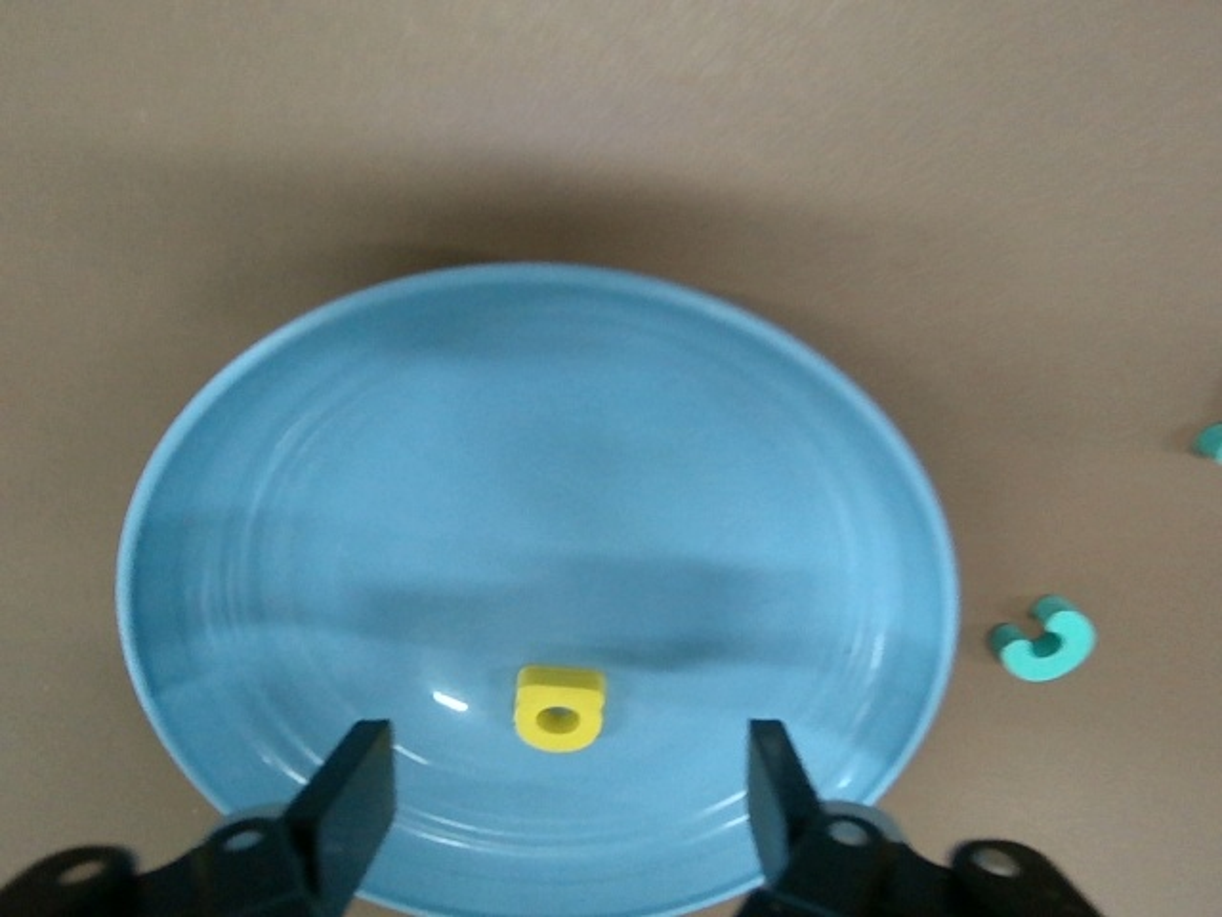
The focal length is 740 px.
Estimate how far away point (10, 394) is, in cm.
17.0
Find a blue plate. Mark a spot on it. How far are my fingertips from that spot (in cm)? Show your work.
Where the fingertips would meet: at (570, 746), depth ≈ 16.4 cm
Blue plate: at (468, 476), depth ≈ 17.9 cm
Forward = object depth − fingertip depth = 17.9 − 16.4 = 1.5 cm
Right of the fingertips ≈ -2.5 cm
Down from the fingertips ≈ -6.0 cm
Distance = √(forward² + right² + down²) = √(1.5² + (-2.5)² + (-6.0)²) = 6.7 cm
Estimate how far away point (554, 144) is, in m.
0.15
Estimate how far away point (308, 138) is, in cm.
14.9
